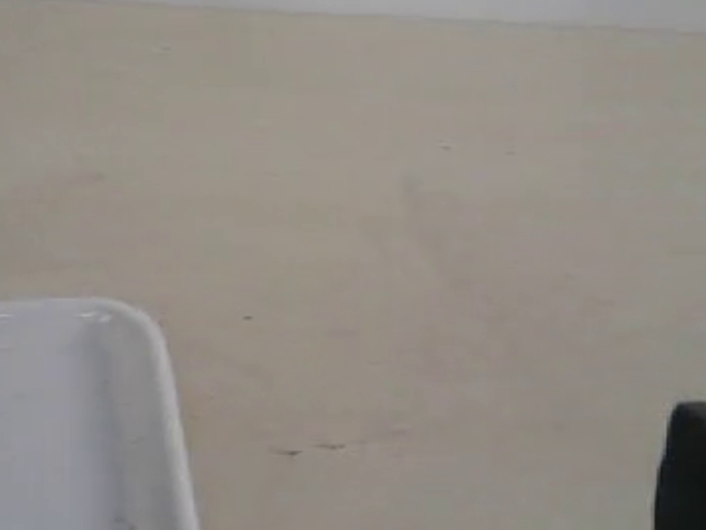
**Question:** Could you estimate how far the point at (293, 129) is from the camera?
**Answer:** About 54.0 cm

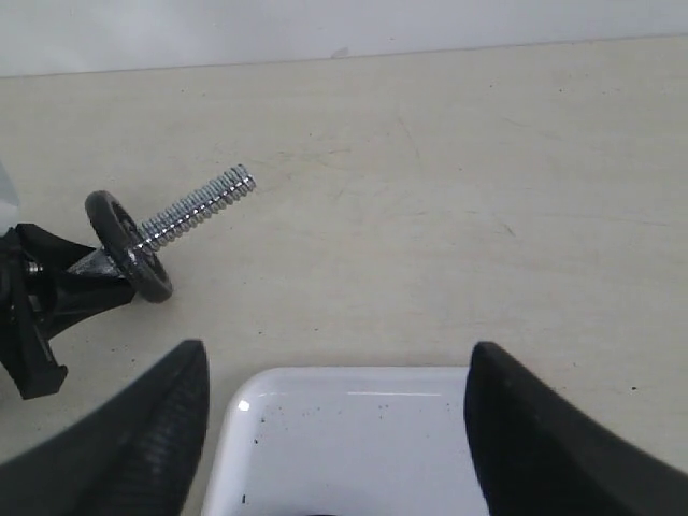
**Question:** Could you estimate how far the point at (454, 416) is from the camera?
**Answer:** About 30.8 cm

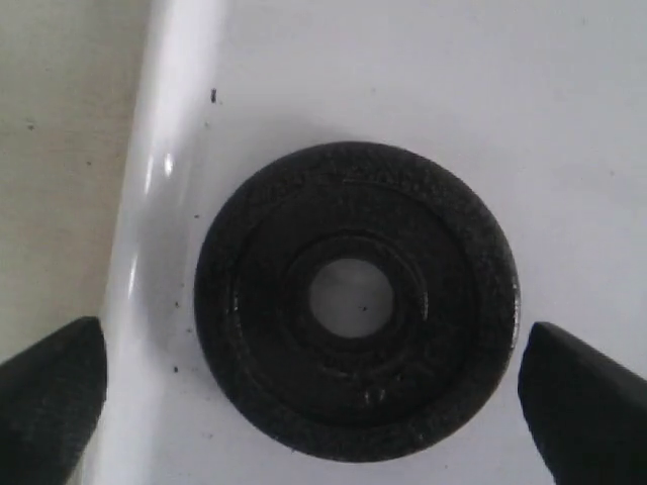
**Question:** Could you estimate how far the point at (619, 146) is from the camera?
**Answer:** About 14.8 cm

